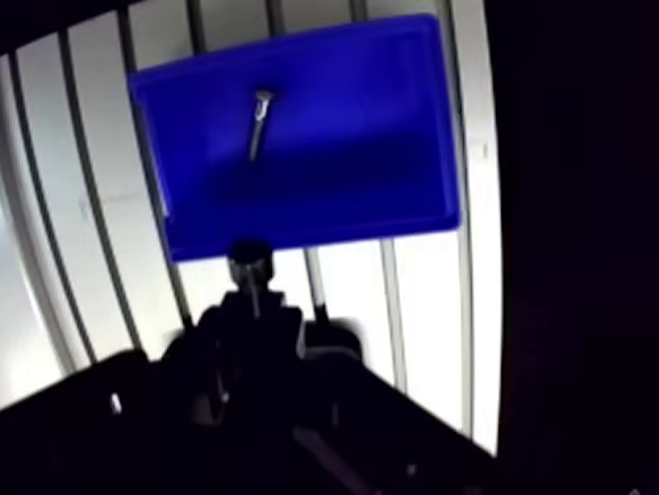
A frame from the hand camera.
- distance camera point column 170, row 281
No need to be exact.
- About 35 centimeters
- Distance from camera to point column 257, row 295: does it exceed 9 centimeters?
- Yes
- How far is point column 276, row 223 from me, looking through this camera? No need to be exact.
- About 27 centimeters
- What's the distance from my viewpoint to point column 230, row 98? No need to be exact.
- About 29 centimeters
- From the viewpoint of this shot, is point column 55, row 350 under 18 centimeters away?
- No
